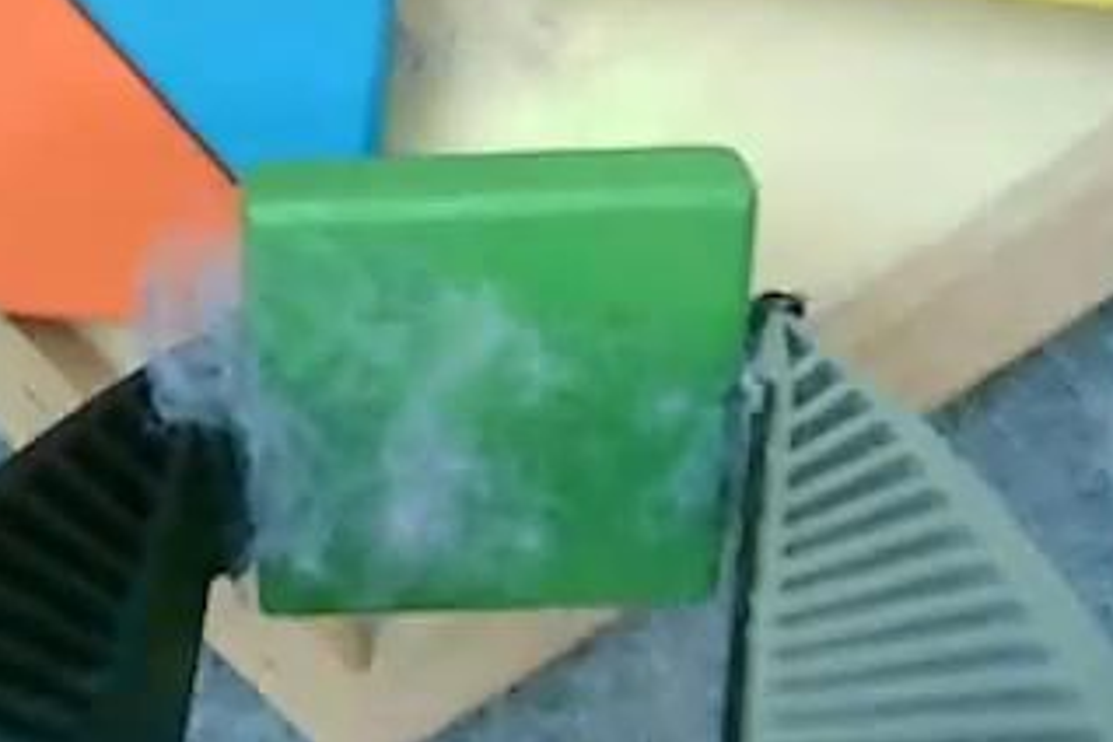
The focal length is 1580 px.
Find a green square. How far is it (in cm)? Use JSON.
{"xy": [495, 470], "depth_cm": 11.8}
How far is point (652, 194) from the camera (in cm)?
11.1
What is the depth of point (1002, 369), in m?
0.147
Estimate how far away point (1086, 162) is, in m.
0.134
